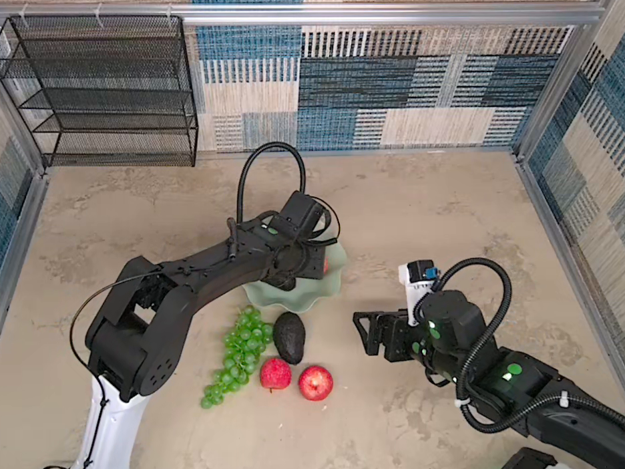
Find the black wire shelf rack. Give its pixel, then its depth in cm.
(93, 91), 113.0 cm
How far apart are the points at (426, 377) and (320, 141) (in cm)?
67.7
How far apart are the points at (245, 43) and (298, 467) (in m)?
0.792
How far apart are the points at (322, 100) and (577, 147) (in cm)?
55.0
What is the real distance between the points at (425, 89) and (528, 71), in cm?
21.9
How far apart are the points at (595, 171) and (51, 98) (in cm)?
114.8
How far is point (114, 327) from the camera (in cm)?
55.4
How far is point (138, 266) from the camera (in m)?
0.564
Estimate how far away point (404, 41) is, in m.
1.052
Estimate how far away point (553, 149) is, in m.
1.165
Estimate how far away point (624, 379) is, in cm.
93.1
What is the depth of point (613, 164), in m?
0.964
